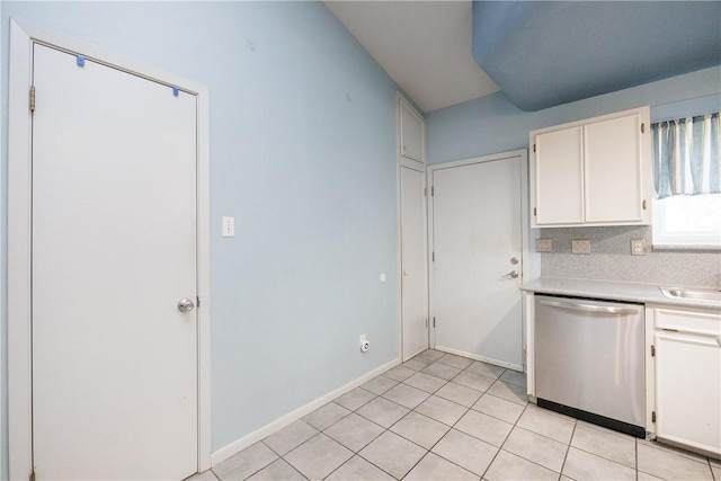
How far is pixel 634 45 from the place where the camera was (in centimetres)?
188

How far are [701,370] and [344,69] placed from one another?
3.10m

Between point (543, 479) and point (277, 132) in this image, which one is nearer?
point (543, 479)

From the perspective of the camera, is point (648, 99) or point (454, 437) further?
point (648, 99)

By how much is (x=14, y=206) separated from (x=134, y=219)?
0.39m

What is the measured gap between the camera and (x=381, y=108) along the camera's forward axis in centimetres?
300

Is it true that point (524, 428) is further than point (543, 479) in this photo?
Yes

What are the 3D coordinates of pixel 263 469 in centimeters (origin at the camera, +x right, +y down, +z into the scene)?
(-54, 126, 171)

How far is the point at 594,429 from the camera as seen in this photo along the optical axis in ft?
6.59

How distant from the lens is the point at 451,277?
3396mm

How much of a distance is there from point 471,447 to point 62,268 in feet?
7.50

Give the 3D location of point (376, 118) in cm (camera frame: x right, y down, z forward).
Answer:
(15, -115, 295)

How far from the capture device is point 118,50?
1.44 m

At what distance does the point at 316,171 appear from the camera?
2357mm

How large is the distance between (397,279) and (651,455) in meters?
2.07

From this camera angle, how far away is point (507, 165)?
301 cm

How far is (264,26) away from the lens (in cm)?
203

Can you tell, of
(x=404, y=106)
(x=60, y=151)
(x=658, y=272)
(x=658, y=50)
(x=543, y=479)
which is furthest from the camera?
(x=404, y=106)

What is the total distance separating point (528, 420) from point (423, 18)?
3.05 metres

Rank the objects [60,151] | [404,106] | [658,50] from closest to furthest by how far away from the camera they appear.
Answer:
[60,151] < [658,50] < [404,106]

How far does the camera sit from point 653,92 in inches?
91.2

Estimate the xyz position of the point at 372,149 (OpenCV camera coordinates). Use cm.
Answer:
(11, -85, 288)

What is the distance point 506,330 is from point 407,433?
5.13 feet
